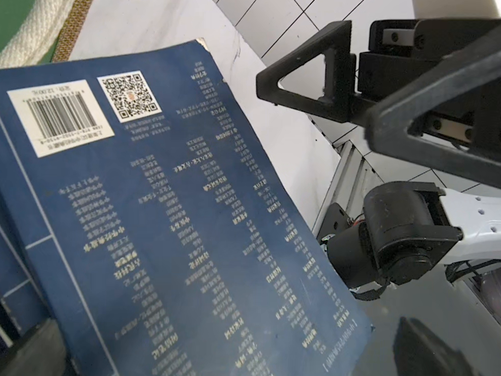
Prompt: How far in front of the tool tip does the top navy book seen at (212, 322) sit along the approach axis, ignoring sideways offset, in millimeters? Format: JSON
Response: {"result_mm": 32}

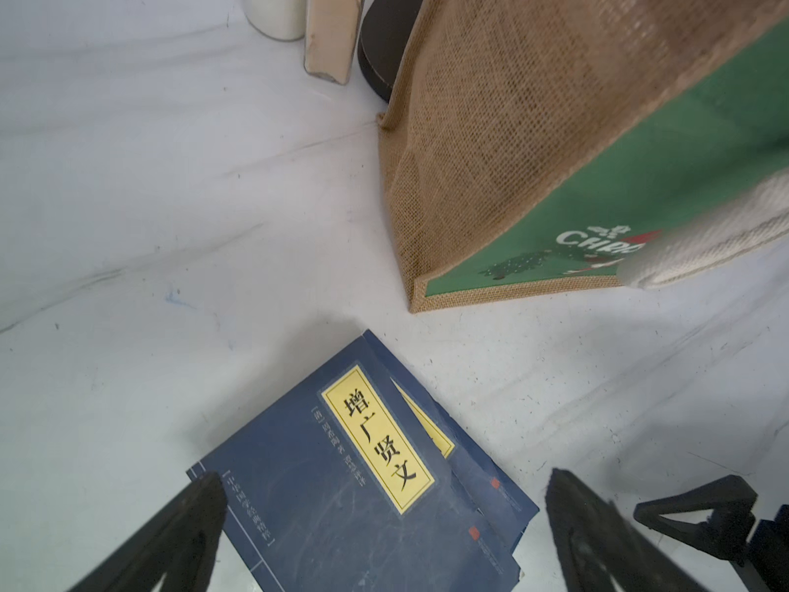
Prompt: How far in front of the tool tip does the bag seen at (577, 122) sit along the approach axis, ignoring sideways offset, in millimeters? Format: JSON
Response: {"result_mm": 72}

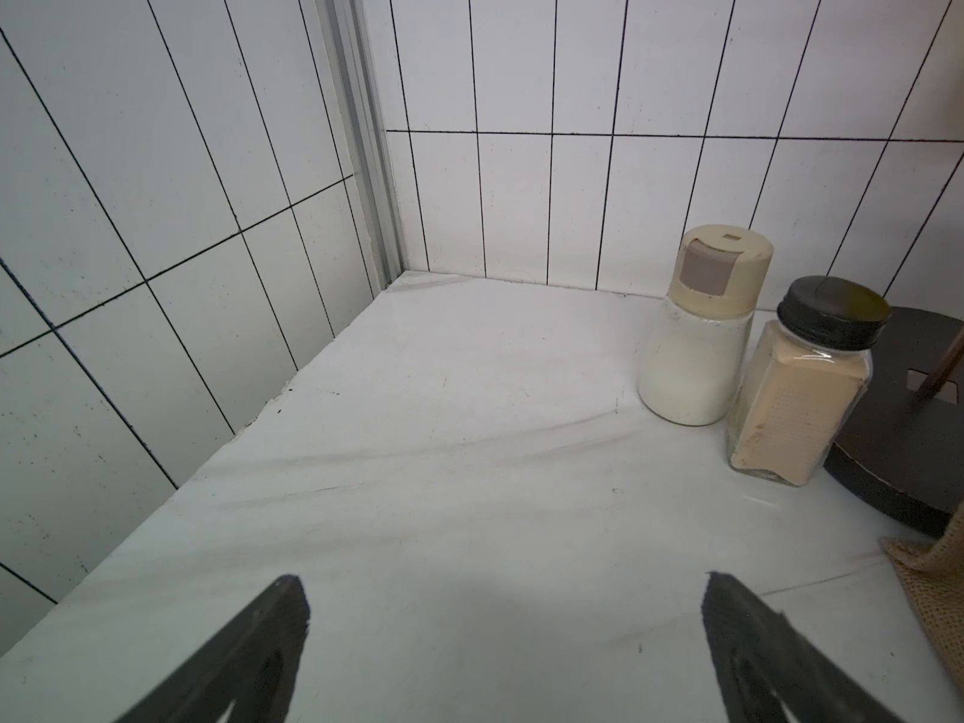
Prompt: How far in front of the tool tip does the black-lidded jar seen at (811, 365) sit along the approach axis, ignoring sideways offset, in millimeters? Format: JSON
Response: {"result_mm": 104}

